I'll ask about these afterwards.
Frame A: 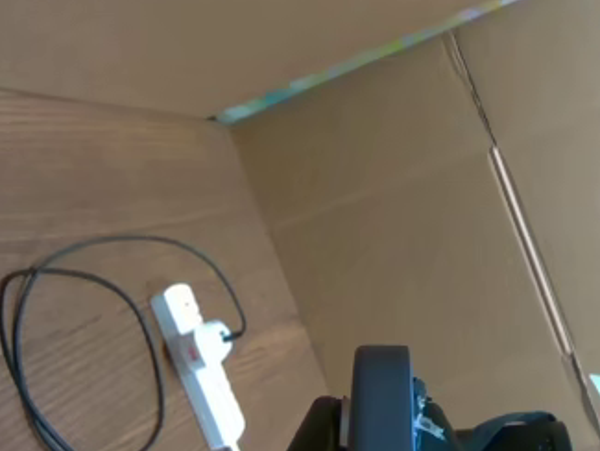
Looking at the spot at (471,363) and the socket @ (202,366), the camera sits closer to the socket @ (202,366).
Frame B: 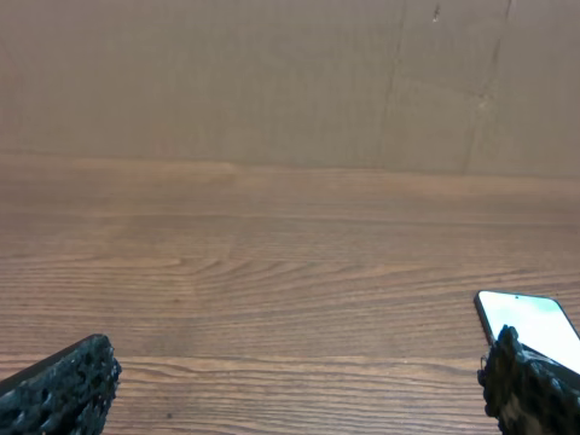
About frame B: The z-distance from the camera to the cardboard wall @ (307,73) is 560 millimeters.
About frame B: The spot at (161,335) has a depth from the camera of 315 millimeters.
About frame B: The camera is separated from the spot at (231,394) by 271 millimeters.
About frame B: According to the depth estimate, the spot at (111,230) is 442 millimeters from the camera.
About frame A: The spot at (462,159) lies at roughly 999 millimeters from the camera.
